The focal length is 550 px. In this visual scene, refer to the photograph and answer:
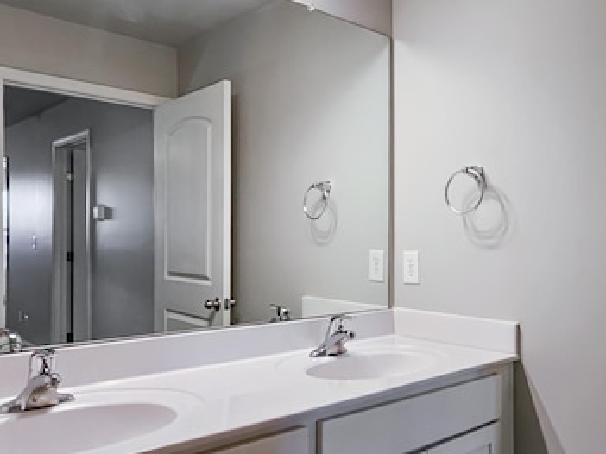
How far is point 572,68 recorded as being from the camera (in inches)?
58.0

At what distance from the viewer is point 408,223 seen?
1.94 meters

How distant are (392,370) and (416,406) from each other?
38cm

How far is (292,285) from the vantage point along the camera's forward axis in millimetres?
1846

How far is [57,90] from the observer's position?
144 centimetres

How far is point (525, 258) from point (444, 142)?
491 millimetres

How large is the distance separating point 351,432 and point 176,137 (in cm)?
97

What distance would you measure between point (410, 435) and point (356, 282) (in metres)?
0.75

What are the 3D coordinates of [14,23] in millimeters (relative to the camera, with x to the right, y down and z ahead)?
(-675, -481, 1382)

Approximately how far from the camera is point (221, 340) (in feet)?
5.23

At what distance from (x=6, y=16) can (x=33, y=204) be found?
442 millimetres

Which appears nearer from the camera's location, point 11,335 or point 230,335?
point 11,335

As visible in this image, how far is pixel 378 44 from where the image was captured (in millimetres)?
2039

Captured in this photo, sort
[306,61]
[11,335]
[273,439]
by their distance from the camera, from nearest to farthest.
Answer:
[273,439] → [11,335] → [306,61]

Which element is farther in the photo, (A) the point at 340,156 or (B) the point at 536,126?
(A) the point at 340,156

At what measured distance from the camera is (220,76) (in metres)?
1.75

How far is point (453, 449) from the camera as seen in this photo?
54.9 inches

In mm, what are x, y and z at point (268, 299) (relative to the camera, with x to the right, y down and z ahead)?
(-106, 235, 1777)

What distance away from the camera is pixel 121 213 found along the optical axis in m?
1.57

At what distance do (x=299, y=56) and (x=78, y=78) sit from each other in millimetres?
731

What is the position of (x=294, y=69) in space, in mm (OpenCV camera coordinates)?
(-24, -540, 1905)

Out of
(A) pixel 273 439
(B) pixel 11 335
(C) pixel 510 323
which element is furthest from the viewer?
(C) pixel 510 323
